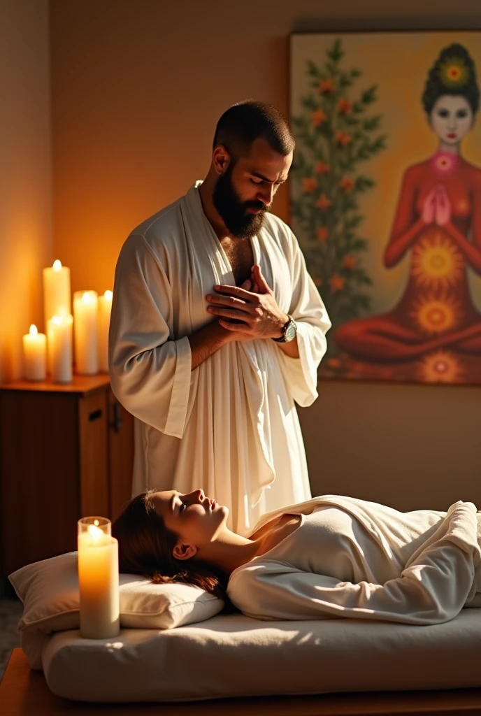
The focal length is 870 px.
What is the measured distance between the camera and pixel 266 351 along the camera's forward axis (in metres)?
2.30

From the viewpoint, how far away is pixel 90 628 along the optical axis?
4.95 feet

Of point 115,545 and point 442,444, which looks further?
point 442,444

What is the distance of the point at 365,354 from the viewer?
11.4ft

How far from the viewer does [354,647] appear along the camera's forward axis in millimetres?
1491

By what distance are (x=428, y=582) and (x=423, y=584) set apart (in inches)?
0.8

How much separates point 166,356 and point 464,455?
5.91ft

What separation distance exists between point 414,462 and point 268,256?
1511 mm

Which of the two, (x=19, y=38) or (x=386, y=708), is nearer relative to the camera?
(x=386, y=708)

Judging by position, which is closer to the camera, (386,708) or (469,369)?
(386,708)

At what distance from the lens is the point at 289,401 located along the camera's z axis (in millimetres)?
2395

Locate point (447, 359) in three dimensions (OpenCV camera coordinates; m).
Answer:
(0.82, 0.00, 3.42)

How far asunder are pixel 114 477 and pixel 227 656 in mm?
1966

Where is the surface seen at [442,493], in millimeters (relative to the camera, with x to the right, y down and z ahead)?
(827, 556, 3541)

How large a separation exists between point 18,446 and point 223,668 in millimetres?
1825

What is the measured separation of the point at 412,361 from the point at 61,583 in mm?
2112

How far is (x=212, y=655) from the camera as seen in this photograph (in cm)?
148

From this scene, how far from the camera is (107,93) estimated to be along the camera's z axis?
349 cm

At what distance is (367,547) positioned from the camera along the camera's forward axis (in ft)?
5.82

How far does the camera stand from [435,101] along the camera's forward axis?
3.29 meters

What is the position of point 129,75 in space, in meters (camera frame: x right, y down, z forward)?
(-0.44, -1.13, 3.46)
